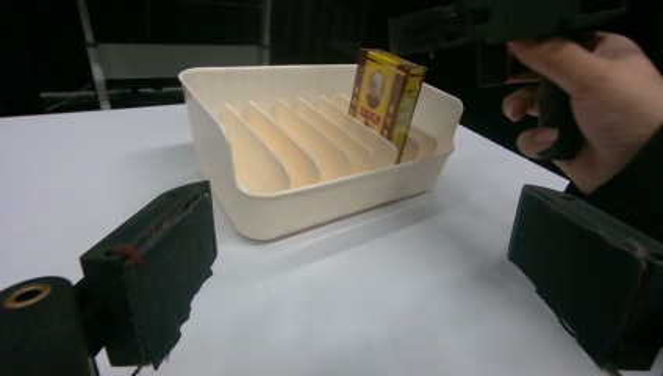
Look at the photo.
How far back from the lens is the cream slotted tray near (313,201)?
Answer: The distance from the camera to the cream slotted tray near (313,201) comes out to 25.1 cm.
When you look at this picture and think about how far things are from the camera, which would you say is nearer, the point at (315,71) or the point at (174,80)?
Answer: The nearer to the camera, of the point at (315,71) and the point at (174,80), is the point at (315,71).
What's the extra depth of the point at (452,187) beyond the point at (240,359)?
Answer: The difference in camera distance, the point at (452,187) minus the point at (240,359), is 19.0 cm.
